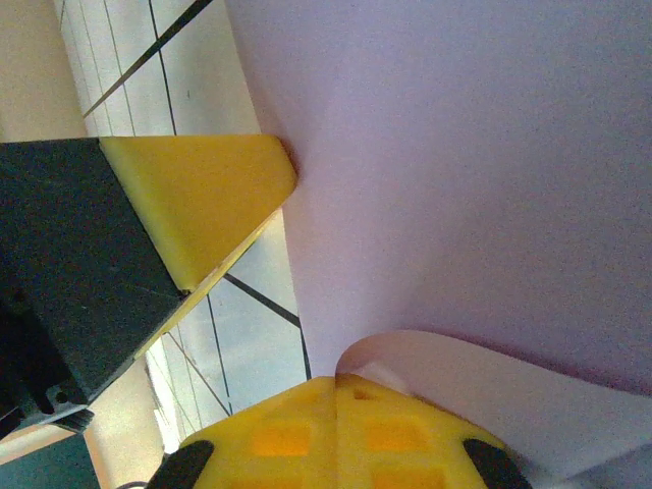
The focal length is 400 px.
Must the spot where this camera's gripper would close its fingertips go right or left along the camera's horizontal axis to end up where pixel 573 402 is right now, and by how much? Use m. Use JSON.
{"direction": "right", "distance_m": 0.033}

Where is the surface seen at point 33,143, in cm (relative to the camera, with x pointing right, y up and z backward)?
(-5.7, 2.0, -7.7)

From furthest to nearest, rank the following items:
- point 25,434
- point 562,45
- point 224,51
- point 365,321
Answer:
point 25,434 > point 224,51 > point 365,321 > point 562,45

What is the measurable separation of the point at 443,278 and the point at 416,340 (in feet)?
0.05

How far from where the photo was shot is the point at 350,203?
0.09 meters

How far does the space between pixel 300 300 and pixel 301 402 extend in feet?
0.16

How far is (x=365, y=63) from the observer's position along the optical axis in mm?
75

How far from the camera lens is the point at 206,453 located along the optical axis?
0.199 ft

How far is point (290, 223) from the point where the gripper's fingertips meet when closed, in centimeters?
4.9

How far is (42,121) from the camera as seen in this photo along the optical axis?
20.84 inches

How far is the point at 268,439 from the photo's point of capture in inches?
2.82

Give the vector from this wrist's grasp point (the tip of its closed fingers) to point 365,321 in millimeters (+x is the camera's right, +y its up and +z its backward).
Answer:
(7, 17, -3)

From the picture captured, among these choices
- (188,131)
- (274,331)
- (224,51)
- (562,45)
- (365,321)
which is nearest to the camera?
(562,45)

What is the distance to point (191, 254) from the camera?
0.270 feet

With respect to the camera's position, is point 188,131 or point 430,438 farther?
point 188,131

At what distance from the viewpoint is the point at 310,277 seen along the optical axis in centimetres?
11.4

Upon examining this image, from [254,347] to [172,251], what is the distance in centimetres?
9.8

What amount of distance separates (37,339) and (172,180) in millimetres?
54

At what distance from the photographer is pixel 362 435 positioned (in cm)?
6.6

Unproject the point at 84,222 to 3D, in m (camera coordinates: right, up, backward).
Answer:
(-0.048, 0.005, -0.080)

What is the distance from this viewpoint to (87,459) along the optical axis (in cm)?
65.4

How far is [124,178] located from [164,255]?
0.02m

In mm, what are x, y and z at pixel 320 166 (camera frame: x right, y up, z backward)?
(-1, 20, -96)

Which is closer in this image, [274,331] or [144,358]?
[274,331]

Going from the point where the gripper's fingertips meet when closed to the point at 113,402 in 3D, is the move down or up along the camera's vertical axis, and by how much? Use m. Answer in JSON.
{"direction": "down", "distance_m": 0.222}

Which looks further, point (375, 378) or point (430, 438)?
point (375, 378)

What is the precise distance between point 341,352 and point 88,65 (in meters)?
0.39
